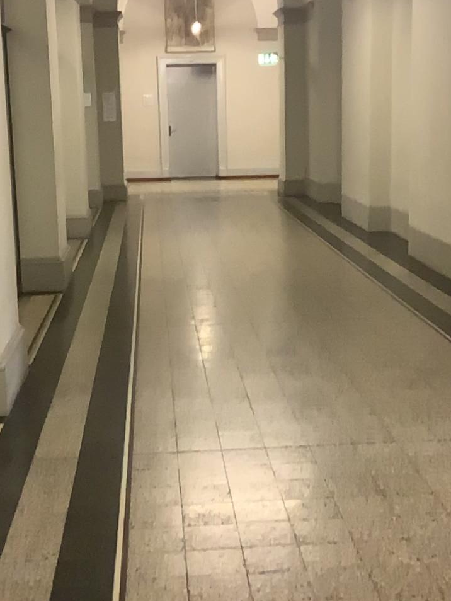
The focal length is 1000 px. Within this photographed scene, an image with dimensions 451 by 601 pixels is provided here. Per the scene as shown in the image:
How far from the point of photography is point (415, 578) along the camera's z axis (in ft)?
10.8

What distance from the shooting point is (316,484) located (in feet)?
13.5

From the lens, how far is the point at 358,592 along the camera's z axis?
322 cm

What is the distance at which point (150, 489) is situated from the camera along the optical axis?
13.6 feet

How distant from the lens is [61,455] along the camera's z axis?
454 cm
